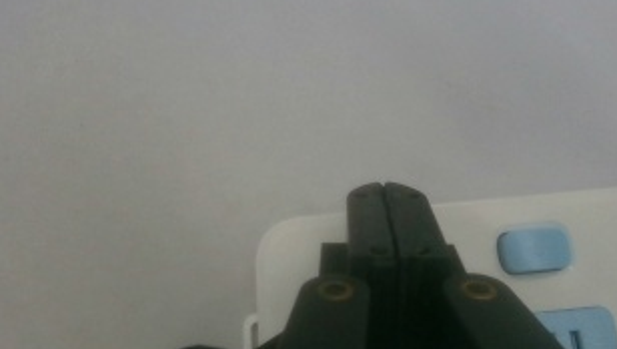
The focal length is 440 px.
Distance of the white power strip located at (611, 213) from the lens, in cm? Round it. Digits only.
11
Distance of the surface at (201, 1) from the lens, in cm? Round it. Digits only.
18
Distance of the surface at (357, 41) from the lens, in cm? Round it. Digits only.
17
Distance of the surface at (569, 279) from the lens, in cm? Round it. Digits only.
11
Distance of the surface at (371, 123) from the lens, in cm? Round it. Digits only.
16
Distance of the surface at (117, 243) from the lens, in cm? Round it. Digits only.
15
